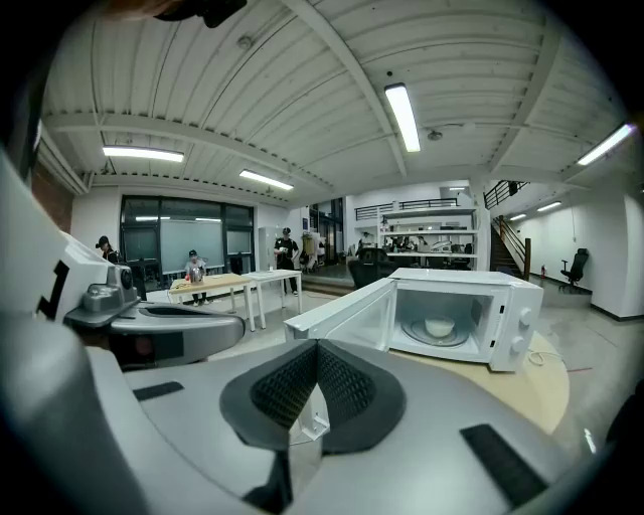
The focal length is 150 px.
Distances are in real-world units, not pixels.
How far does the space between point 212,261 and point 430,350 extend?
473.8 centimetres

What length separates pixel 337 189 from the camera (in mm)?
4051

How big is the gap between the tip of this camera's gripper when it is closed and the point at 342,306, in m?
0.135

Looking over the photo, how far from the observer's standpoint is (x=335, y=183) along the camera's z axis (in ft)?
12.640

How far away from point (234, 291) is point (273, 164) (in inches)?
131.24

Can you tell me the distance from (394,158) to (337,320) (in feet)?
11.588

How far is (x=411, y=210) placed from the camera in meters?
2.592

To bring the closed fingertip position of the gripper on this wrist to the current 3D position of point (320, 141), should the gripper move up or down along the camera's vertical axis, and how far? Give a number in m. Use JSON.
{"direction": "up", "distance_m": 2.109}

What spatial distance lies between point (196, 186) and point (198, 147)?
59.81 inches

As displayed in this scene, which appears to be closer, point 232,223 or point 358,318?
point 358,318

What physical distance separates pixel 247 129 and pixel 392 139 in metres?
2.115

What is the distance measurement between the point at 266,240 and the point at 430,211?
408.8 cm

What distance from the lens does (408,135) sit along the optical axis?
4.610 feet

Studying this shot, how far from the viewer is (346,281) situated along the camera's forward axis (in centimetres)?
425.6

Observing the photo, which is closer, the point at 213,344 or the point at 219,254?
the point at 213,344

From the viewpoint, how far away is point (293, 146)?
222.4 centimetres

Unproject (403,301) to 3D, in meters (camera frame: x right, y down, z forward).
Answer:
(0.390, 0.168, 0.640)

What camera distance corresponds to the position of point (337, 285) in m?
4.195

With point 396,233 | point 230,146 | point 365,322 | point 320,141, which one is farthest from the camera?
point 396,233

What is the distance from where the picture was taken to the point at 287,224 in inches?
211.96

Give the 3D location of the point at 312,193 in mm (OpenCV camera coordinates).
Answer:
(-186, -2270, 4584)

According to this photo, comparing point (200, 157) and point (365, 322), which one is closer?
point (365, 322)

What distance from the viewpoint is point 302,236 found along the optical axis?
5766 millimetres

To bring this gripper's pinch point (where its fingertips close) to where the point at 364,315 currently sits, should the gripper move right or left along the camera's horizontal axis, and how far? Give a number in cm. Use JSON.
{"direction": "right", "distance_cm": 10.1}

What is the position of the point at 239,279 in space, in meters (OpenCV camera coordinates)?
(-1.107, 0.203, 2.016)

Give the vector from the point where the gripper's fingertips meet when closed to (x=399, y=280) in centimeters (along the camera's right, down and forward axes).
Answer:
(25.2, -0.7, 31.7)

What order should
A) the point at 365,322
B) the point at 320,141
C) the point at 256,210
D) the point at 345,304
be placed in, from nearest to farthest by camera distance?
the point at 345,304, the point at 365,322, the point at 320,141, the point at 256,210
